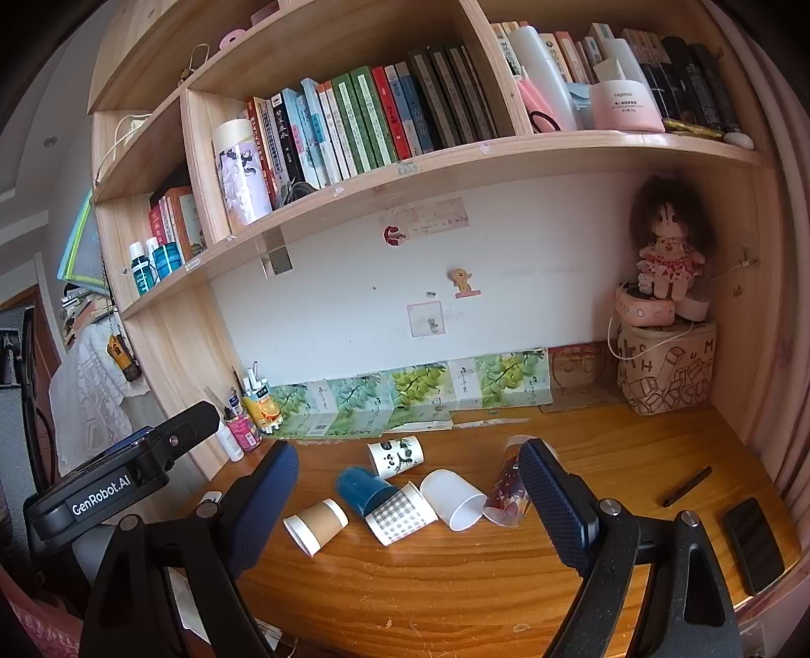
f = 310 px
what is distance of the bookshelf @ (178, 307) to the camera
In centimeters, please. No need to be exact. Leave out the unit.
60
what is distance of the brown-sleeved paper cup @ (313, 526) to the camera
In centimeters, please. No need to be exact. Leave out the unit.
38
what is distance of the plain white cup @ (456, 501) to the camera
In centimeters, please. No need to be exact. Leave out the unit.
38
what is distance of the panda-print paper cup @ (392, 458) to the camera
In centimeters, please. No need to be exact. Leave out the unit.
50
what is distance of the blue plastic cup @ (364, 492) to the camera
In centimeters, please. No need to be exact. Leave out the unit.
43
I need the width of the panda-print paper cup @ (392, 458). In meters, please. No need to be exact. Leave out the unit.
0.06
